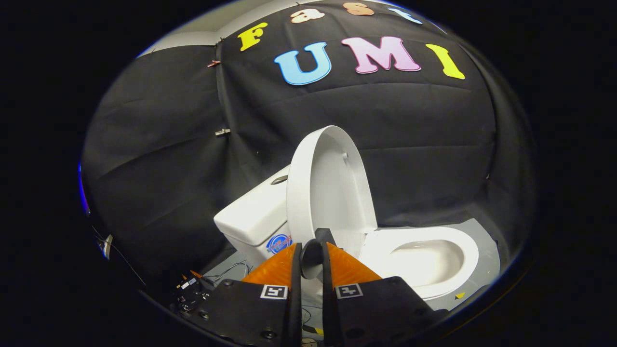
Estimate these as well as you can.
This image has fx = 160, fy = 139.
range to the spot at x=330, y=281: 8 centimeters
spatial distance the spot at x=310, y=82 to the tank @ x=258, y=217: 82 centimeters
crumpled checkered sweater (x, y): not found
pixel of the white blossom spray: no white blossom spray visible
